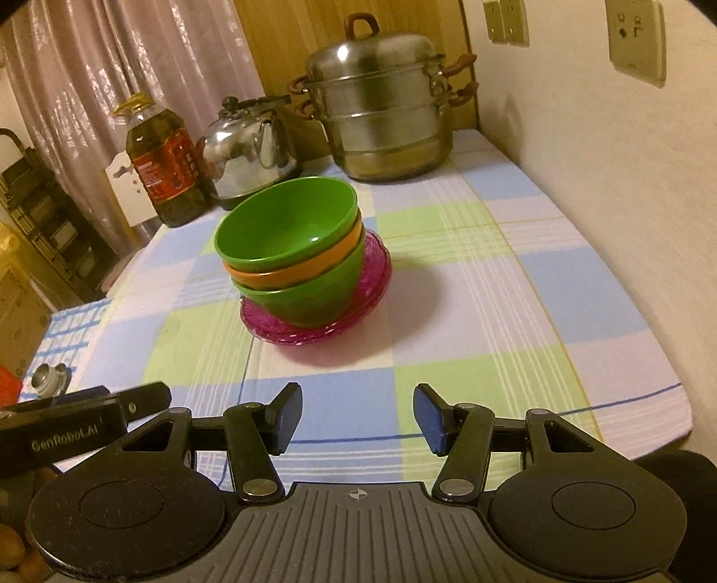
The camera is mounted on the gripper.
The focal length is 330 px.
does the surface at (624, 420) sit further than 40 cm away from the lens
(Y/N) N
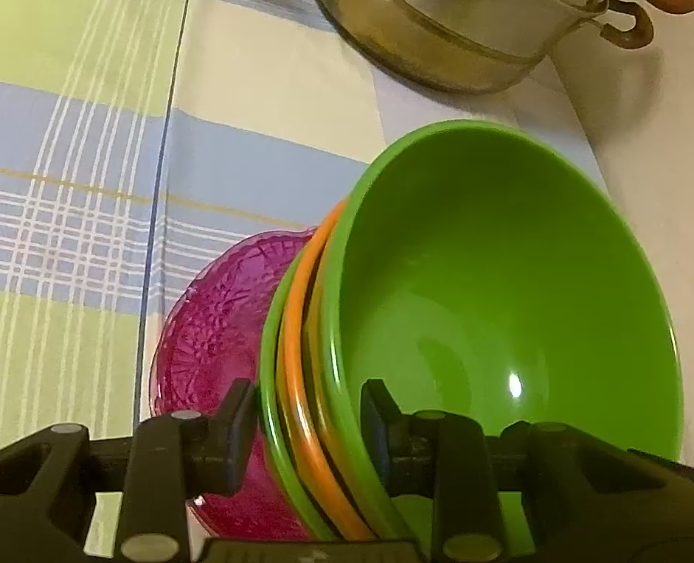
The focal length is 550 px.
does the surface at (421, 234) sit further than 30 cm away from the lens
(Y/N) N
